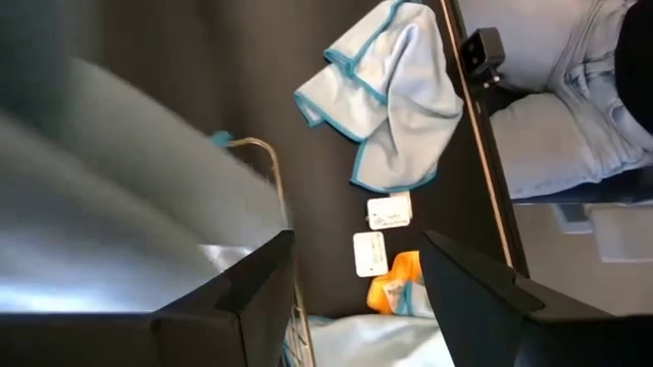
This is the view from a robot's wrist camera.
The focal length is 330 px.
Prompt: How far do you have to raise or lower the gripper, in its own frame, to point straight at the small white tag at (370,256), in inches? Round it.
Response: down: 6 inches

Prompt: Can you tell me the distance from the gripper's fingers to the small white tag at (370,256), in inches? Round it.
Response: 11 inches

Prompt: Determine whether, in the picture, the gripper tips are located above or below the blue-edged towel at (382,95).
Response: below

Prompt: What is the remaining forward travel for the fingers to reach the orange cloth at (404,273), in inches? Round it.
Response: 8 inches

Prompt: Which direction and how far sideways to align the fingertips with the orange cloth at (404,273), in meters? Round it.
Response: right: 0.07 meters

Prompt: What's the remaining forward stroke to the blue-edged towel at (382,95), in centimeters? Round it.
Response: 32 centimeters

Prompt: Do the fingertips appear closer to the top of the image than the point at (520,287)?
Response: yes

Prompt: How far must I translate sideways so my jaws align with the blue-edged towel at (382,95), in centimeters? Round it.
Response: right: 5 centimeters

